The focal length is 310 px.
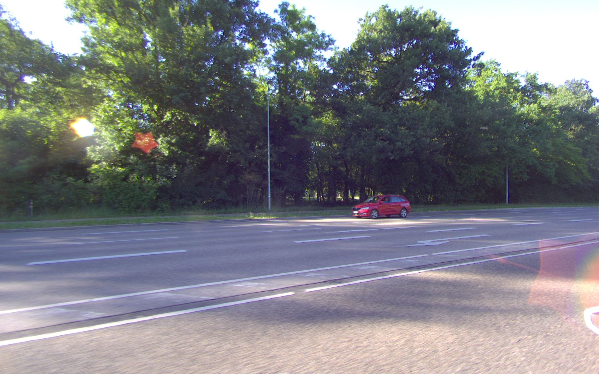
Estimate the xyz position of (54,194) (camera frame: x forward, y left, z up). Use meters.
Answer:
(19.37, 15.58, -0.32)

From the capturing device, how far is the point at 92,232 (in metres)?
12.1

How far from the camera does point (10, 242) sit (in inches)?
365

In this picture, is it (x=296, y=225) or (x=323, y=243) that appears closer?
(x=323, y=243)

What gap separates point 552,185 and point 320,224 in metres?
46.5

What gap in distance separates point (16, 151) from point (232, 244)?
24600 millimetres

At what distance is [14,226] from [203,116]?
35.0ft

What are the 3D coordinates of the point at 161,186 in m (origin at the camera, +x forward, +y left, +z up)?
(22.20, 10.13, 0.19)

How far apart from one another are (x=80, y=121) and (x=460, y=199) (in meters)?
41.7

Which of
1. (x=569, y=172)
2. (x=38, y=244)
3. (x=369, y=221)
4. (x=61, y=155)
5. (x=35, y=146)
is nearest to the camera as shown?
(x=38, y=244)

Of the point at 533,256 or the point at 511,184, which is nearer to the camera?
the point at 533,256

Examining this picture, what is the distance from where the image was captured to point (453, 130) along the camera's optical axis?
29.6 meters

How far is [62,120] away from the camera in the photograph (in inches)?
907

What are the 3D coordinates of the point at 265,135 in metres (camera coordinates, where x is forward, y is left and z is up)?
(27.61, 3.25, 4.67)

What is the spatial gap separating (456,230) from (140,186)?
1972cm

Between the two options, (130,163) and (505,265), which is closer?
(505,265)

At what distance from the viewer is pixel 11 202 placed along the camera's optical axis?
18.1 m

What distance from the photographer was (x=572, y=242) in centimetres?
921

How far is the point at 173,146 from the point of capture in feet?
65.1

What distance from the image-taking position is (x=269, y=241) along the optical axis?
8.91 metres

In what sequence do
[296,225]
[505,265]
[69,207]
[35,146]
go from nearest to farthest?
[505,265], [296,225], [69,207], [35,146]

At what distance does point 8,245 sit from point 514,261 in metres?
13.1

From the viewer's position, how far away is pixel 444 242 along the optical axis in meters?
8.95
